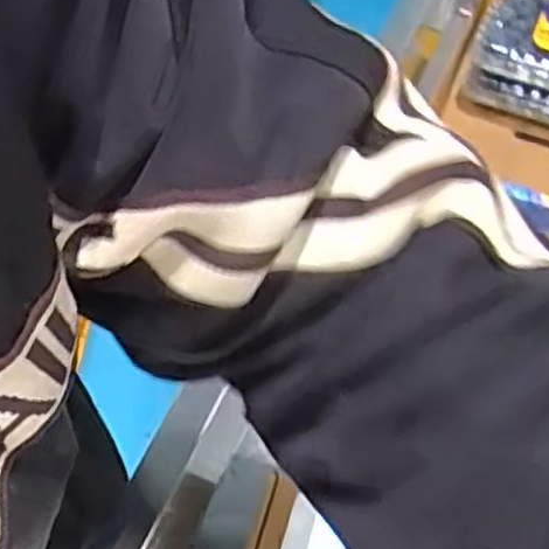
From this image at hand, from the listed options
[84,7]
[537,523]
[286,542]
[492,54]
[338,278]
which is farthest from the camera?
[492,54]

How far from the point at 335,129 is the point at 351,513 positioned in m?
0.123

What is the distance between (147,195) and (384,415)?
0.096 m

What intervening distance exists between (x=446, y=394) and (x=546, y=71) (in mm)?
522

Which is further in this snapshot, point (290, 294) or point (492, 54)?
point (492, 54)

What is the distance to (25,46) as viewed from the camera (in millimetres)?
170

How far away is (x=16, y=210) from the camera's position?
177mm

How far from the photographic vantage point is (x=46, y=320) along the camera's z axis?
0.634 feet

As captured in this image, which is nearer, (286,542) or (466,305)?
(466,305)

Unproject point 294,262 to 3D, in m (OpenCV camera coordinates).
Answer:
(0.006, -0.003, 0.235)

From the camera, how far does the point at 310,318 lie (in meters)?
0.241

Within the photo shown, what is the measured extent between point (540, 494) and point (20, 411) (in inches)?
5.43

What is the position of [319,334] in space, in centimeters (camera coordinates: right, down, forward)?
(1.4, 1.9, 24.4)

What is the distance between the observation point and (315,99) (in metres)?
0.226

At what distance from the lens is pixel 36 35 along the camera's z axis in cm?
17.2

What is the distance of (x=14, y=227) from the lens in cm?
17.7

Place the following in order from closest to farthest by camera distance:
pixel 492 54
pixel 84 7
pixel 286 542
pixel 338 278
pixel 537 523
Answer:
pixel 84 7
pixel 537 523
pixel 338 278
pixel 286 542
pixel 492 54

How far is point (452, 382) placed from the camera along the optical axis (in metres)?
0.230

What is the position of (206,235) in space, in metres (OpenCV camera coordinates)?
(-0.017, -0.010, 0.208)

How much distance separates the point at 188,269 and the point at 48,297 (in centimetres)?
4.2

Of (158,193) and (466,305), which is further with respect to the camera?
(466,305)

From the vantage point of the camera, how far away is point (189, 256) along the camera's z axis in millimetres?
217

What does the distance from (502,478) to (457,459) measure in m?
0.014
